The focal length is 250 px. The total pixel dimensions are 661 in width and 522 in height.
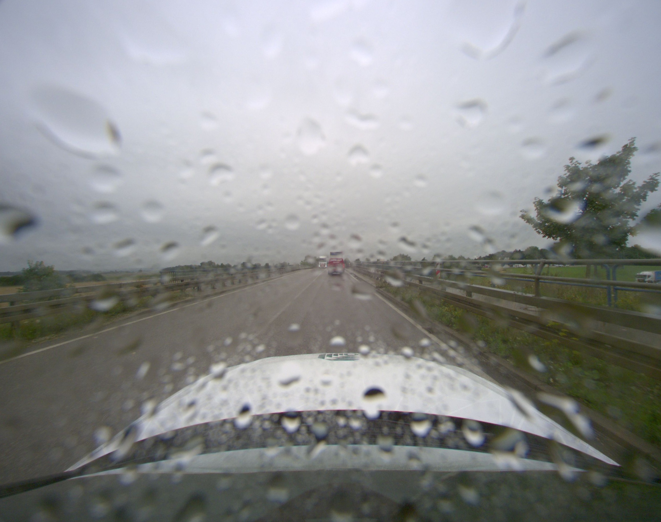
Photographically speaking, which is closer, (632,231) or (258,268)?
(632,231)

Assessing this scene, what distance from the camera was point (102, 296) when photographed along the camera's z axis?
266 inches

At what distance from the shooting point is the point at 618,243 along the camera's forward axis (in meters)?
10.2

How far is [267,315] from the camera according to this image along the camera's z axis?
700cm

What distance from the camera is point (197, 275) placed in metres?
12.0

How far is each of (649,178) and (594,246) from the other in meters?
3.08

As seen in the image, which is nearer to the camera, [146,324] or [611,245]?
[146,324]

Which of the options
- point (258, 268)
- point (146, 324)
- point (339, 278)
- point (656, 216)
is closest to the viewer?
point (146, 324)

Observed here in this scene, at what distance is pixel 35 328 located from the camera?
537cm

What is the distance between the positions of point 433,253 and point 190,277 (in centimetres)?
1270

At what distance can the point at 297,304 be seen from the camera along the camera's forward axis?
8.79m

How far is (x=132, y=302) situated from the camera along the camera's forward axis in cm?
791

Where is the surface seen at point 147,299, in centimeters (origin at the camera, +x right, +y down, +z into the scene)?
(-664, 139, 874)

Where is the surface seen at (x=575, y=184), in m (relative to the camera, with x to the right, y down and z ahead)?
(11.03, -3.41, 11.35)

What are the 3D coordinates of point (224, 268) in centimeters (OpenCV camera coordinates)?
(-756, 60, 1682)

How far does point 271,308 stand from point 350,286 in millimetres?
7499

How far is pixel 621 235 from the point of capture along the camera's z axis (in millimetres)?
10176

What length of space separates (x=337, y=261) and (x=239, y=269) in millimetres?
10422

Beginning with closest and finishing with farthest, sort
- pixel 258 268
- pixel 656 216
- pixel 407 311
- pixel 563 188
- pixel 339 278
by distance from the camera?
1. pixel 407 311
2. pixel 656 216
3. pixel 563 188
4. pixel 339 278
5. pixel 258 268

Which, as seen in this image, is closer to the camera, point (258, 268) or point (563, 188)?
point (563, 188)

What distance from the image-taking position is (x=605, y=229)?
10.9 metres

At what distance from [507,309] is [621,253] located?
393 inches

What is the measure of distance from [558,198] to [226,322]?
48.7 ft
